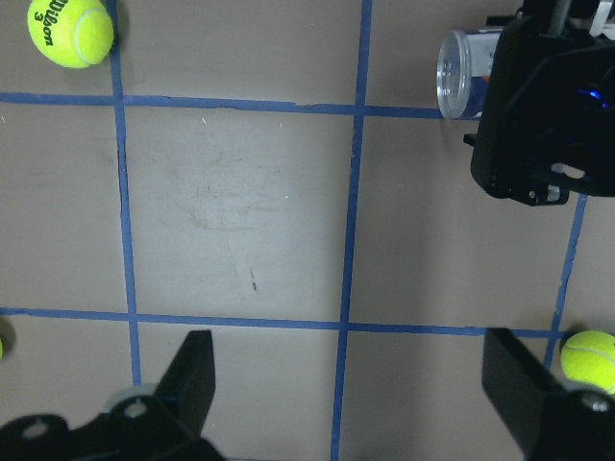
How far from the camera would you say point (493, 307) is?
0.50 meters

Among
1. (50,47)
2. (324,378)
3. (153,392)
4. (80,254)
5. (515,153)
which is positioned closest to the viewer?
(153,392)

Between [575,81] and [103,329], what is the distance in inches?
20.05

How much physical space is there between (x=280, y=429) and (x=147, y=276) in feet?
0.81

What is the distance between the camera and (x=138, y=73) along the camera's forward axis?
439mm

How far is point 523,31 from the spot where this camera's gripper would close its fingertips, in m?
0.19

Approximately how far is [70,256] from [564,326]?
1.826 feet

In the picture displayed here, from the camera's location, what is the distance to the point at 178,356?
0.12 metres

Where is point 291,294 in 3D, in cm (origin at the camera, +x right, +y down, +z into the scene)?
(-2.7, 7.3, 50.1)

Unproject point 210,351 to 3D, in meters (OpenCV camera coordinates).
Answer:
(-0.033, 0.039, 0.142)

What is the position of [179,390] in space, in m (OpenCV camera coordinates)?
(-0.033, 0.040, 0.110)

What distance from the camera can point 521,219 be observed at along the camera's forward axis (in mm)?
477

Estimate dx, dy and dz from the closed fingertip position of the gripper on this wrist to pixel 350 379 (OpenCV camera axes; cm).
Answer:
(3.0, 13.9, 37.1)

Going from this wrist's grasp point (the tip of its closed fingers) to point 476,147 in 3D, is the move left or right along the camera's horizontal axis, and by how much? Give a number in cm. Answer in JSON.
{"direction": "right", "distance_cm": 7.5}

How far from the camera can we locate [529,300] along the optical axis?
502mm

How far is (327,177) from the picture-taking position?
466mm

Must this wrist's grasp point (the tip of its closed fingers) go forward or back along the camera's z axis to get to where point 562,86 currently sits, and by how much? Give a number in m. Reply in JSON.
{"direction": "forward", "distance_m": 0.059}

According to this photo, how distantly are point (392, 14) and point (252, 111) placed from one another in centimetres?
16.2

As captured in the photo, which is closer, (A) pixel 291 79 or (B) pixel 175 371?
(B) pixel 175 371

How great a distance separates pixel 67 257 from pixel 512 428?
491mm

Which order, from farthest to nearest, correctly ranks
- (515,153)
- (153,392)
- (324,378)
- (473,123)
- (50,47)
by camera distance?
(324,378) > (473,123) > (50,47) > (515,153) > (153,392)

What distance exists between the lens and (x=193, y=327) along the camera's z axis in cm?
51.2

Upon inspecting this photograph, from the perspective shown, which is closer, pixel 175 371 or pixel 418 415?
pixel 175 371

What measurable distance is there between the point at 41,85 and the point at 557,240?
55.4cm

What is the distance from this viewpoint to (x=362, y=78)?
17.29 inches

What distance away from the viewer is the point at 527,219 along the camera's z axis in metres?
0.48

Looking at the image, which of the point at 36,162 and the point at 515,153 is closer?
the point at 515,153
